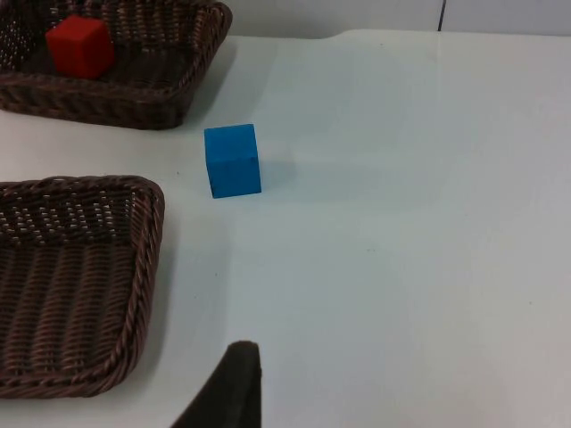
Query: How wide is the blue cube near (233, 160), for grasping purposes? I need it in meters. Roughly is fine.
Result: 0.05 m
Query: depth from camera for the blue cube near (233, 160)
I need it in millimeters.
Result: 500 mm
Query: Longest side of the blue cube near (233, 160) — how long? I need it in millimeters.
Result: 68 mm
